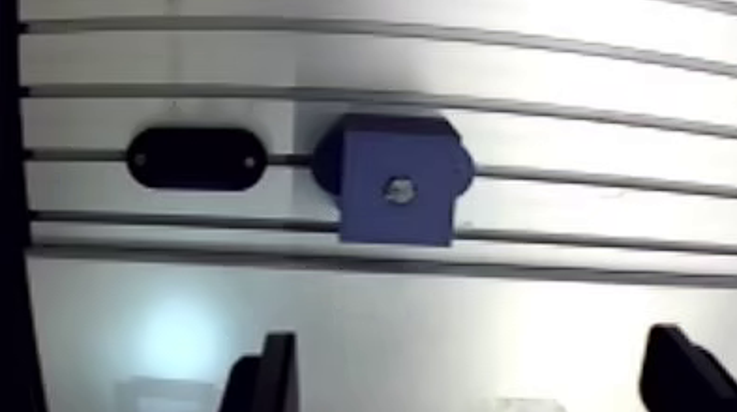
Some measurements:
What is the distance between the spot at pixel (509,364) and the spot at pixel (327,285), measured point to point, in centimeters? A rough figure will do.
It's about 16 centimetres.
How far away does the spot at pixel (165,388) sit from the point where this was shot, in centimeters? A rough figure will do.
Roughly 57 centimetres.
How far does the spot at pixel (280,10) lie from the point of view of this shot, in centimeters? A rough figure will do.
I'd estimate 49 centimetres.
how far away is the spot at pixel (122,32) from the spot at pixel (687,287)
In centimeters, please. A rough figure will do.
Roughly 49 centimetres in a straight line.
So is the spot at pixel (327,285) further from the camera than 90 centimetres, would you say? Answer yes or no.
No
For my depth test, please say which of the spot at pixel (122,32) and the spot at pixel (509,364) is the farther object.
the spot at pixel (509,364)
